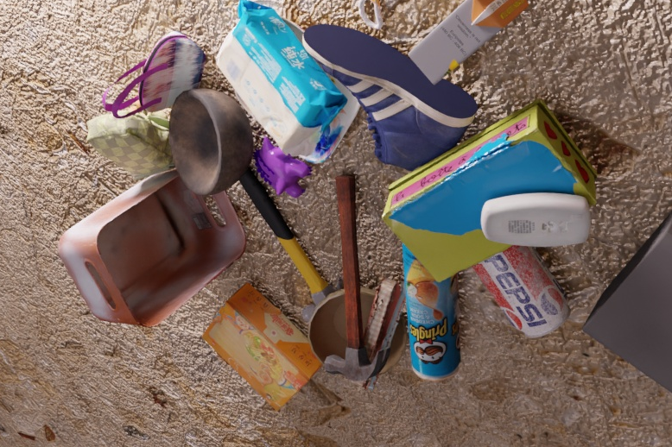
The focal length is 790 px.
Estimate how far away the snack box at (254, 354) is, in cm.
140.7
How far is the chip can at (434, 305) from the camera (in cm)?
111.3
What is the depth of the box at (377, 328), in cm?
117.5
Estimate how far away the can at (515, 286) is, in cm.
100.3
